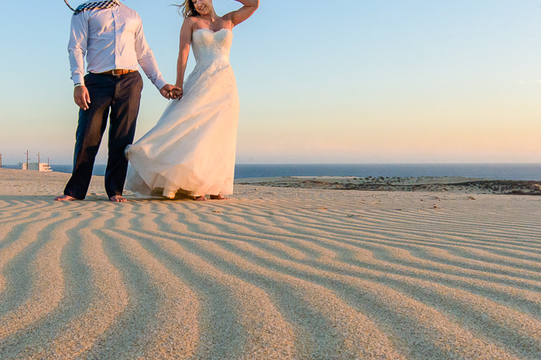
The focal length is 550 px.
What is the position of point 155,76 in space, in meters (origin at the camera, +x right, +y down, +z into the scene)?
(-1.04, -0.92, 4.87)

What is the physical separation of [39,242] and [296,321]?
1.41 m

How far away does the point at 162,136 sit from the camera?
4778mm

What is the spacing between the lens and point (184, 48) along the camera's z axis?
5363mm

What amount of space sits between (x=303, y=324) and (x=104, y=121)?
3791 millimetres

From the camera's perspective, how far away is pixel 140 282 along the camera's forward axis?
5.49ft

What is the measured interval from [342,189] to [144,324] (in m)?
8.35

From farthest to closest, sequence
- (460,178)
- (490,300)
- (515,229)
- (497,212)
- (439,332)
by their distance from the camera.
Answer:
1. (460,178)
2. (497,212)
3. (515,229)
4. (490,300)
5. (439,332)

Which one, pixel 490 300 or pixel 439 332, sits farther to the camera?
pixel 490 300

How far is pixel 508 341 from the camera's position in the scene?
4.15 feet

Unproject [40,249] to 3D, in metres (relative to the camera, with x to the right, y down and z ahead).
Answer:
(-0.94, 0.28, 2.14)

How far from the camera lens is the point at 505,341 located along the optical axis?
4.15ft

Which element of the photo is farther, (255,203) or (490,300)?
(255,203)

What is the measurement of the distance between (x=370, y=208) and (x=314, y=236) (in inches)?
72.1

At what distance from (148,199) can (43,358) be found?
3.68 metres

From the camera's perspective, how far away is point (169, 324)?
1.28 meters

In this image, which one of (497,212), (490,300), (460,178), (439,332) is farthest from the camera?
(460,178)

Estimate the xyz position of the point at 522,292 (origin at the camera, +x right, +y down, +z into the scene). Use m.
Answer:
(0.72, 0.33, 1.72)

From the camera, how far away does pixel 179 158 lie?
4747 millimetres

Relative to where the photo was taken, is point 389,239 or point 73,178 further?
point 73,178

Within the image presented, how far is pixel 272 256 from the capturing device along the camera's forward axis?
7.26 feet

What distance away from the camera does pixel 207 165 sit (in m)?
4.95

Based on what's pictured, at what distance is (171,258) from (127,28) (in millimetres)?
3057
